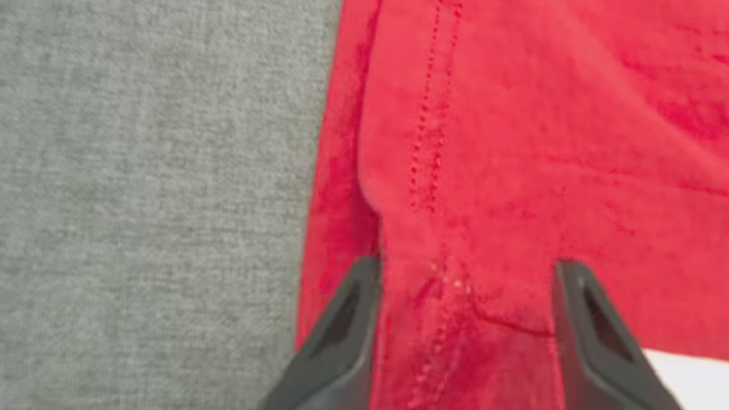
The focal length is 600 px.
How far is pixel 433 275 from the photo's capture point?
109 millimetres

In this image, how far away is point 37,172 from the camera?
0.106 meters

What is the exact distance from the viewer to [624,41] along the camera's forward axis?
142 mm

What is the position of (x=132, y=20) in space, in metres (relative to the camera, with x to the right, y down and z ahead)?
(-0.044, -0.035, 0.121)

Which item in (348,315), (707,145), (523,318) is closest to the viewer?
(348,315)

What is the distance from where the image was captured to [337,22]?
0.130 m

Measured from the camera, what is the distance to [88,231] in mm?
103

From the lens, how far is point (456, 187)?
12.0 centimetres

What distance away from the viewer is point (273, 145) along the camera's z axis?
0.377 feet

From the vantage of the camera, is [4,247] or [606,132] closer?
[4,247]

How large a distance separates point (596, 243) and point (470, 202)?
28 mm

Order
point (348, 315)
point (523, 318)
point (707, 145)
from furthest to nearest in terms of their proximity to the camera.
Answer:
point (707, 145) > point (523, 318) > point (348, 315)

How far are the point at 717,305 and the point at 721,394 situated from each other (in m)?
0.021

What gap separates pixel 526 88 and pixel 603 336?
0.065 metres

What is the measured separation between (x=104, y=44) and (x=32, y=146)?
2.4 cm

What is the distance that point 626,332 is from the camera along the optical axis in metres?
0.081

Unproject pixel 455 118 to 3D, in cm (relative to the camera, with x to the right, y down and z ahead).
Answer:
(2.0, -1.8, 12.5)

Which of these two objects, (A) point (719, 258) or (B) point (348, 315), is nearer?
(B) point (348, 315)

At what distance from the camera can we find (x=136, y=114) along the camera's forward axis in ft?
0.371

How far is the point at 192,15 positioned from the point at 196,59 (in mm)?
11

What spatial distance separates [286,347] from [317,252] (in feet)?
0.058

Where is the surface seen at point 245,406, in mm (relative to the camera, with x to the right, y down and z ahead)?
(-19, 32, 95)
